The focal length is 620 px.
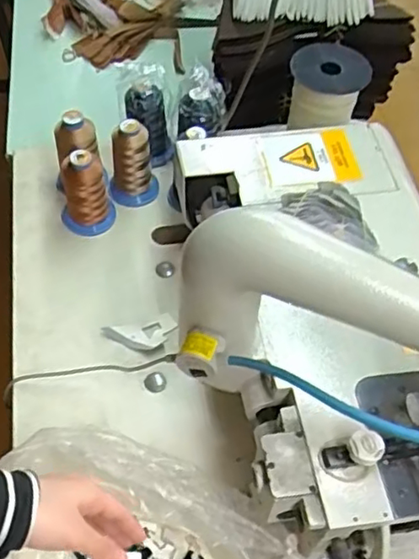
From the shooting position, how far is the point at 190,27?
1047 millimetres

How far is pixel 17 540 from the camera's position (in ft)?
1.30

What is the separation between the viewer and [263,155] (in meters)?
0.70

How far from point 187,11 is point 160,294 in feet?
1.89

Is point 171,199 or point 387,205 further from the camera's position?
point 171,199

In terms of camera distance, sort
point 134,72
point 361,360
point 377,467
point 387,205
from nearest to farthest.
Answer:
1. point 377,467
2. point 361,360
3. point 387,205
4. point 134,72

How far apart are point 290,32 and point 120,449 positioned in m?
0.58

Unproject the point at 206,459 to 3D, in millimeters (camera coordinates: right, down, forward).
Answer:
(-4, 193, 657)

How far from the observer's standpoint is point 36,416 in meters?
0.68

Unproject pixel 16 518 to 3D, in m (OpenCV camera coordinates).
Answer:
(-0.127, 0.158, 0.395)

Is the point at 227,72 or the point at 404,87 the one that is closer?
the point at 227,72

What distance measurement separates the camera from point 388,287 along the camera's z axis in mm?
430

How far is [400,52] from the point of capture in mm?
862

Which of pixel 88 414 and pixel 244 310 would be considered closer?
pixel 244 310

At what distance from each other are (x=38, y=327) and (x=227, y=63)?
41.1 centimetres

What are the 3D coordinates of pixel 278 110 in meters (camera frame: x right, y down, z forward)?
(0.098, -0.242, 0.916)

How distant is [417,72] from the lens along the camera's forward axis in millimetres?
1961

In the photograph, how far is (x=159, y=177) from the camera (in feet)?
2.80

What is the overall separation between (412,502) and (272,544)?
0.13 metres

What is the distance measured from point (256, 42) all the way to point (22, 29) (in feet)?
1.48

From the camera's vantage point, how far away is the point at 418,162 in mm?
1739

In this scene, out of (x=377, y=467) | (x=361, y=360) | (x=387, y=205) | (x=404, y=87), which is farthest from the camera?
(x=404, y=87)

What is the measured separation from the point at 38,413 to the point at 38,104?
1.876 ft
